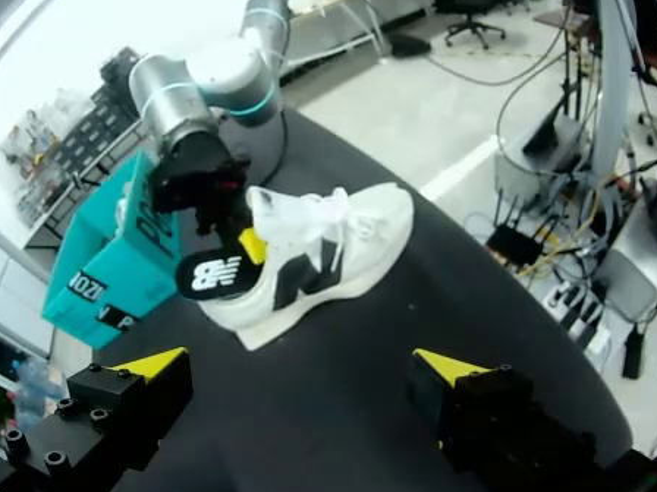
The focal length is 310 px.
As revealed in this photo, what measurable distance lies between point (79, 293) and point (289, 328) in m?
0.383

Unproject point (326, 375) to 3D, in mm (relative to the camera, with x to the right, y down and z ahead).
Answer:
(0, 146, 327)

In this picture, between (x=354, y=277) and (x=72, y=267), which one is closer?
(x=354, y=277)

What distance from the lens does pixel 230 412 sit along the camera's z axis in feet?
1.100

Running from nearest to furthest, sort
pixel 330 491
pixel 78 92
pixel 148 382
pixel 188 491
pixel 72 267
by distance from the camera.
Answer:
pixel 148 382
pixel 330 491
pixel 188 491
pixel 72 267
pixel 78 92

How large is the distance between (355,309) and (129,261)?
1.182 ft

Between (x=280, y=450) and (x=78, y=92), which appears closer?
(x=280, y=450)

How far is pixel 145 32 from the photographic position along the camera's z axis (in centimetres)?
200.6

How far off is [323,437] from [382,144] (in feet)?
5.906

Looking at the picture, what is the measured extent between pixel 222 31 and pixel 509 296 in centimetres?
321.0

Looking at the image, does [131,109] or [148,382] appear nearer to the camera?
[148,382]

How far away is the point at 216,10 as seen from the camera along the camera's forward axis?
2.192m

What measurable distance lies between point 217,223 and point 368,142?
170.2cm

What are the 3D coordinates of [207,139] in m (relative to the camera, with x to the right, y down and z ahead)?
(-0.152, -0.135, 0.355)

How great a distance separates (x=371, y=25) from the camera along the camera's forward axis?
112.06 inches

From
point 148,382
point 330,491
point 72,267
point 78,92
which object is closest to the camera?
point 148,382

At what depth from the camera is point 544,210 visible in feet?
3.060

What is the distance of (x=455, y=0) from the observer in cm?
205.5

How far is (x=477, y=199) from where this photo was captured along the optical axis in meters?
1.309

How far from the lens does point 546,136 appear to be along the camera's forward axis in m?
0.889

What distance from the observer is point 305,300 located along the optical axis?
36.7cm

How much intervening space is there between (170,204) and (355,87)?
255.3cm

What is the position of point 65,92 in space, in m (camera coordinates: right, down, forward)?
(-2.396, -1.415, 1.807)
